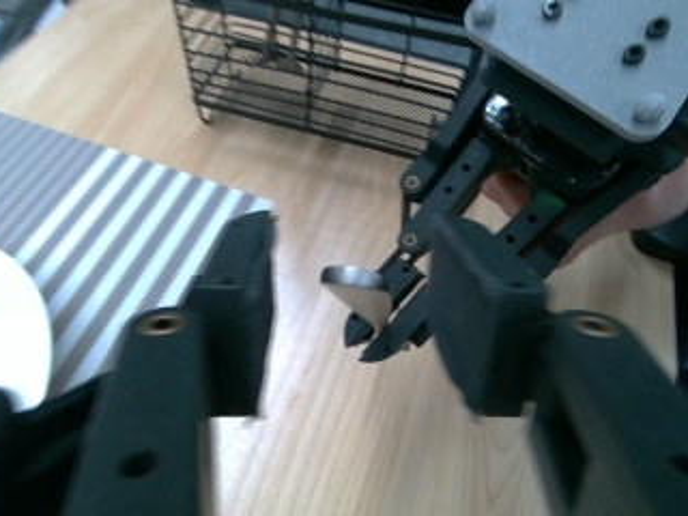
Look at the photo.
Between the surface at (416, 151) and the surface at (637, 388), the one lying at greater depth is the surface at (416, 151).
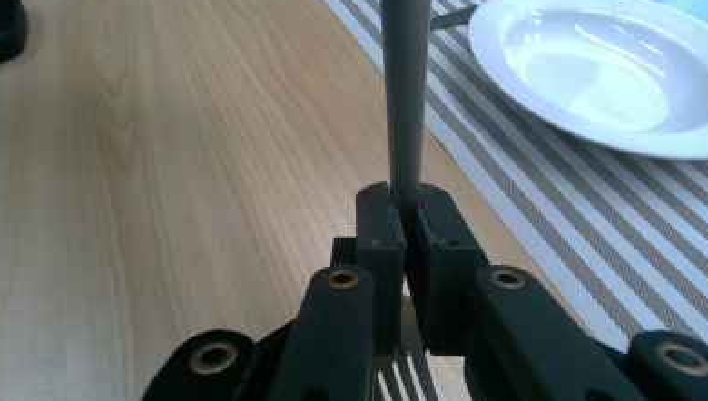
Between the surface at (687, 391) and the surface at (521, 135), the one lying at greater depth is the surface at (521, 135).
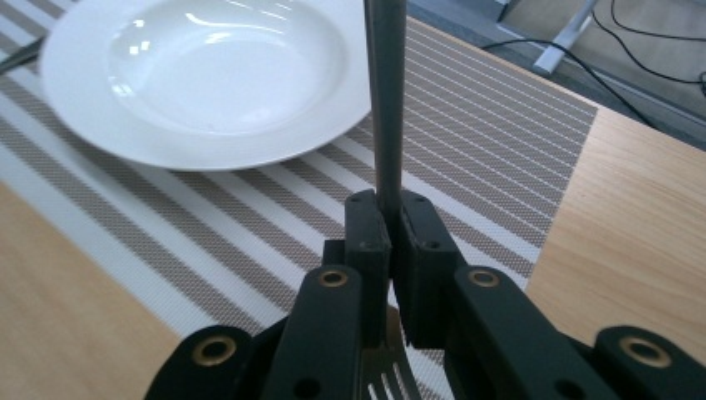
Between the surface at (596, 49) and the surface at (104, 305), the one lying at greater depth is the surface at (596, 49).
